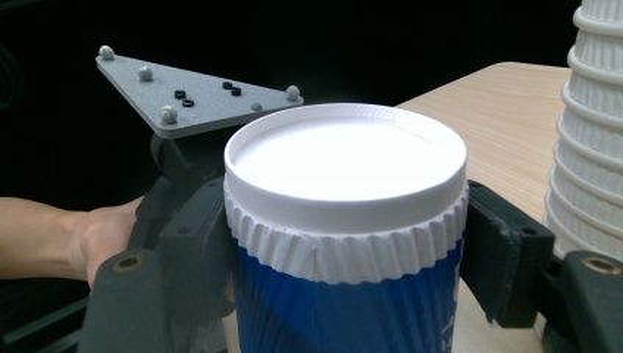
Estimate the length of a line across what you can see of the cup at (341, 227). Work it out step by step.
Actual size: about 5.3 cm
Edges: (231, 227), (463, 227)
Apparent size = 463 - 231 = 232 px
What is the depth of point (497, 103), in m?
0.45
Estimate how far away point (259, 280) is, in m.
0.07
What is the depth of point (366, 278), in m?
0.06
